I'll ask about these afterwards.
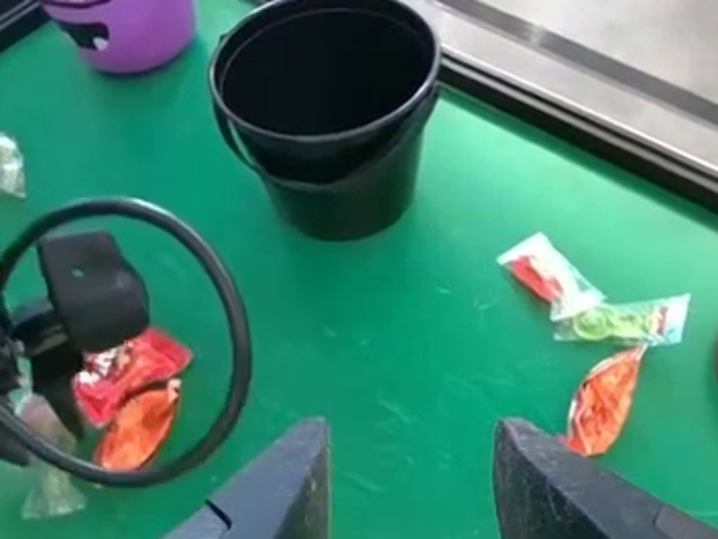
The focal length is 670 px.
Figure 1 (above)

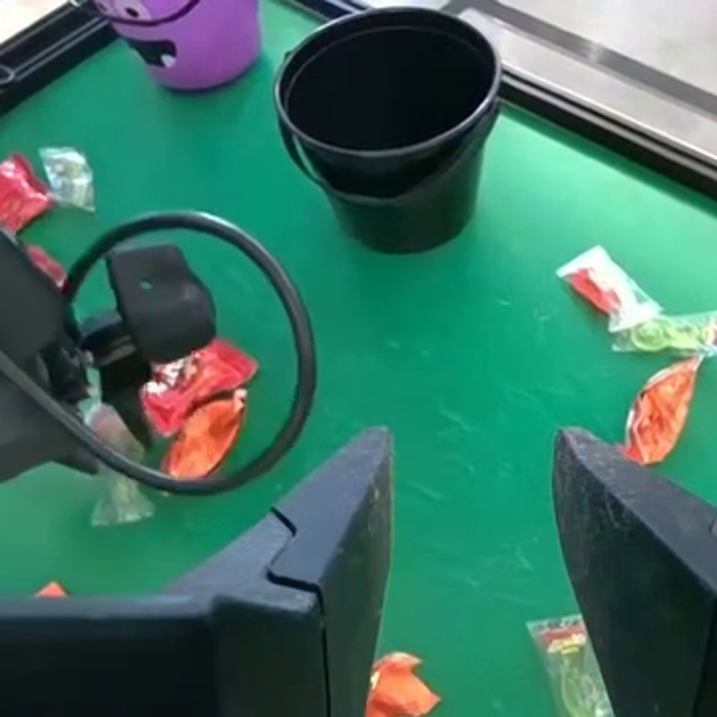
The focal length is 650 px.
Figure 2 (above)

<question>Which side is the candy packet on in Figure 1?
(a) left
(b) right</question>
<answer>b</answer>
